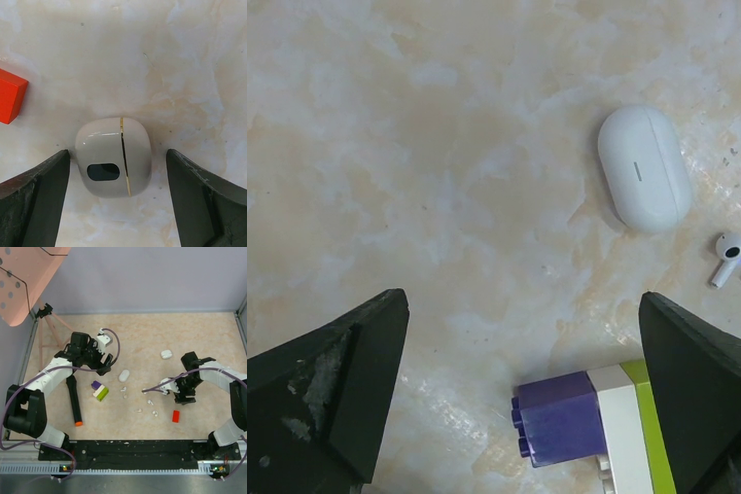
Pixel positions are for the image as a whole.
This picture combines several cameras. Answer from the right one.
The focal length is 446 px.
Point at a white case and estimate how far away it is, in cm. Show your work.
Position in the image: (644, 168)
Endpoints: (624, 107), (663, 231)
Size in pixels = sqrt((663 - 624)**2 + (231 - 107)**2) = 130 px
True size ~ 6.6 cm
Depth = focal length * true size / size in pixels = 446 * 6.6 / 130 = 22.6 cm
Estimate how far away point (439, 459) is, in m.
0.252
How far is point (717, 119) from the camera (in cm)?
24.4
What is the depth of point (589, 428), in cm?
22.0
